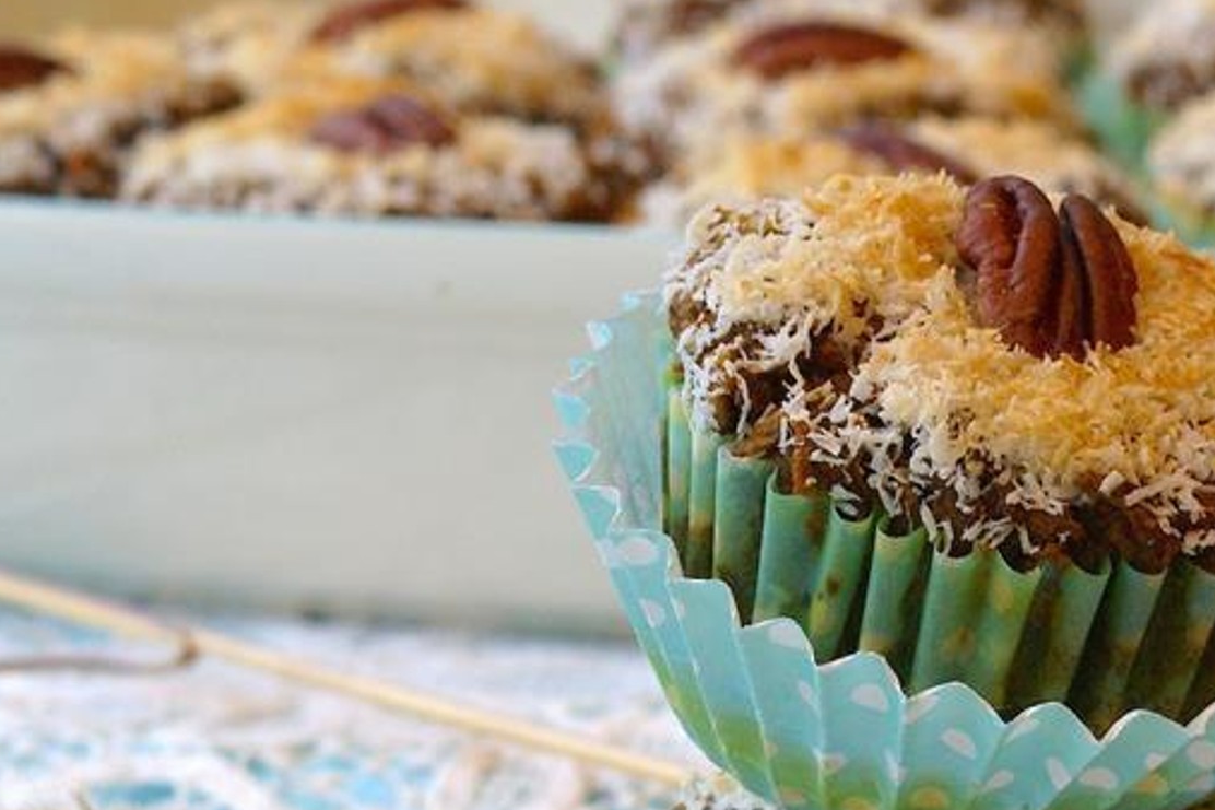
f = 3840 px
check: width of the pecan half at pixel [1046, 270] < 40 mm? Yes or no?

yes

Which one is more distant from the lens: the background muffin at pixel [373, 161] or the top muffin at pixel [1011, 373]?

The background muffin is more distant.

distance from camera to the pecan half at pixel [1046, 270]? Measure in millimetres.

Looks like 354 mm.

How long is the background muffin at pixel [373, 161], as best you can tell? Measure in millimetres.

around 80 mm

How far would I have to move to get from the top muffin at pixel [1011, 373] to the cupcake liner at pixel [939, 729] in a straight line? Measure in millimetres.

I get 33 mm.

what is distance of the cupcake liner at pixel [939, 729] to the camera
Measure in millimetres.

347 mm.

